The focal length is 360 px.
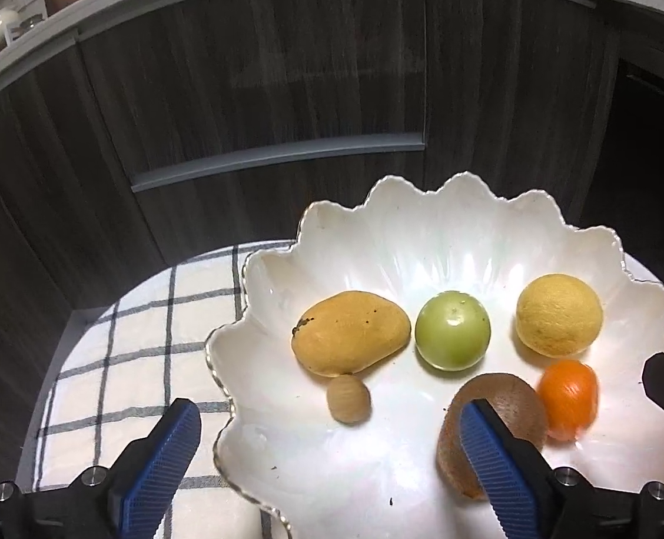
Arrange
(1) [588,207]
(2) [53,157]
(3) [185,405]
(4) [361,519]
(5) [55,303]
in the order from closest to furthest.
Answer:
(3) [185,405]
(4) [361,519]
(2) [53,157]
(1) [588,207]
(5) [55,303]

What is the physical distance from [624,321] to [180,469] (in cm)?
27.1

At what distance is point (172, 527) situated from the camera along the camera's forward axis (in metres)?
0.16

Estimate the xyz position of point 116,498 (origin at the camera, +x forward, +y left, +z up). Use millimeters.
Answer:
(56, 47, -48)

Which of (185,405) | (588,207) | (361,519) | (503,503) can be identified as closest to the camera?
(503,503)

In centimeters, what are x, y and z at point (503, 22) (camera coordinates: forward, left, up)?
(47.5, -29.8, 44.5)

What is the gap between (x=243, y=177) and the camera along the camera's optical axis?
675 mm

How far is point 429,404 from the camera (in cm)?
20.4

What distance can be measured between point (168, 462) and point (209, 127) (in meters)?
0.64

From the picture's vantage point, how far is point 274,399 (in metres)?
0.19

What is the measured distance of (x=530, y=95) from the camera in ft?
1.86

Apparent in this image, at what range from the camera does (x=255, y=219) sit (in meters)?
0.74

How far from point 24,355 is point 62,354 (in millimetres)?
153

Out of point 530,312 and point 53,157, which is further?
point 53,157

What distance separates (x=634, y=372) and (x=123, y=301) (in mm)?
427

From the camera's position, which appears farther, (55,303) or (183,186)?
(55,303)

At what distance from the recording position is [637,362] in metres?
0.17

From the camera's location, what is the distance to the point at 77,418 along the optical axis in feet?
0.70

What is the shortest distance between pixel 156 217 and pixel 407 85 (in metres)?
0.57

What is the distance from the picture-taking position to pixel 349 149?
645 millimetres

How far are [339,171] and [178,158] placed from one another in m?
0.31

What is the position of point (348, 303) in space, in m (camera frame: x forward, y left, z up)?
(0.216, -0.010, -0.021)

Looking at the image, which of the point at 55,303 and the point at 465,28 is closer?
the point at 465,28
